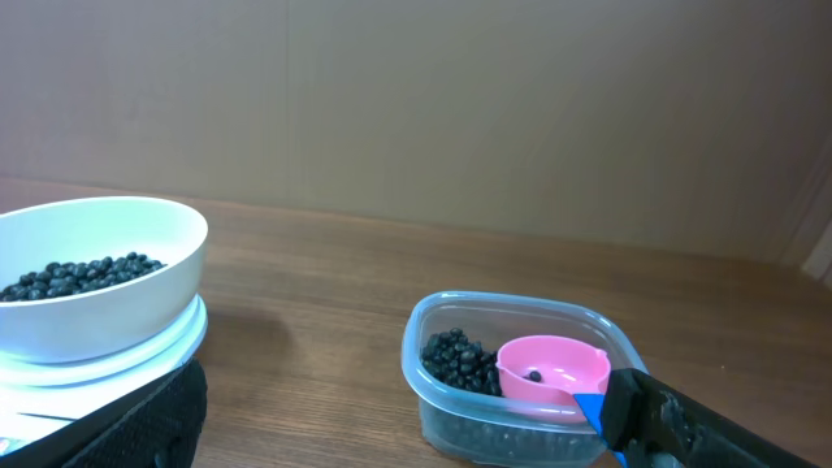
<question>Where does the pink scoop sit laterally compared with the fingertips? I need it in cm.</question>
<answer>Right by 11.7 cm</answer>
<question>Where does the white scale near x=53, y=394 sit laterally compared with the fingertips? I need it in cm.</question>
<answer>Left by 23.7 cm</answer>
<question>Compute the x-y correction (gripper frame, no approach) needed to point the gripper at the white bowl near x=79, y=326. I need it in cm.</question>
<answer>Left by 20.4 cm and down by 8.7 cm</answer>
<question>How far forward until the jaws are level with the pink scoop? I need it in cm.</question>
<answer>17.5 cm</answer>
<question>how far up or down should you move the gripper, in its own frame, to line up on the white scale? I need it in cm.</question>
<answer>Down by 14.0 cm</answer>
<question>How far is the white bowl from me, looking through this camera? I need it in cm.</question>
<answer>25.5 cm</answer>
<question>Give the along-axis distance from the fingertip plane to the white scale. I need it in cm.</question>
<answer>13.3 cm</answer>
